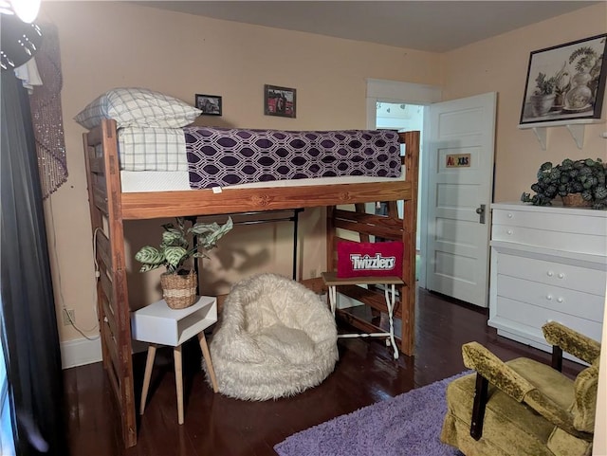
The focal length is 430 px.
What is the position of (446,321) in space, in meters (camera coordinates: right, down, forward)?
(1.23, 0.81, 3.69)

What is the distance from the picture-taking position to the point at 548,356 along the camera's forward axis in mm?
2963

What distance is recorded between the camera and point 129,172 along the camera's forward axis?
201cm

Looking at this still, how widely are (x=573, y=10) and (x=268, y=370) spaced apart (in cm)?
336

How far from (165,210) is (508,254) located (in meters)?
2.51

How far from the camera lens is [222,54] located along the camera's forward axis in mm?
3225

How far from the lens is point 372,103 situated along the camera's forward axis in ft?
12.8

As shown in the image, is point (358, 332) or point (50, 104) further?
point (358, 332)

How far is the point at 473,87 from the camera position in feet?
13.2

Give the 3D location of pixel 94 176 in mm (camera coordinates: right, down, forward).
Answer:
(-1279, -313, 2613)

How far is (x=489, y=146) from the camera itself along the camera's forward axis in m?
3.79

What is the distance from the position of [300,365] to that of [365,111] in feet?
7.85

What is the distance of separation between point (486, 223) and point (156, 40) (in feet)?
10.2

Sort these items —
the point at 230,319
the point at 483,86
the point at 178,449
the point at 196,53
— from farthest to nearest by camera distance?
the point at 483,86 → the point at 196,53 → the point at 230,319 → the point at 178,449

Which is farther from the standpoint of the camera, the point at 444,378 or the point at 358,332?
the point at 358,332

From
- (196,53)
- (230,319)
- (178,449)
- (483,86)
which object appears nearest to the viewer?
(178,449)

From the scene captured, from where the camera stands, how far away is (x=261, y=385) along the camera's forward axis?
2.45 m

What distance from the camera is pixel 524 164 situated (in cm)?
363

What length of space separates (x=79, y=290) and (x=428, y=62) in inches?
145

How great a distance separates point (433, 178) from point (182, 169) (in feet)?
9.73

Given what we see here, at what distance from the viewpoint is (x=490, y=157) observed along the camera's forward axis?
379 centimetres

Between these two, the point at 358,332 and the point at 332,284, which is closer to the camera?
the point at 332,284

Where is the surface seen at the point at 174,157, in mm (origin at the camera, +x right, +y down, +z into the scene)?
(-634, -344, 2092)
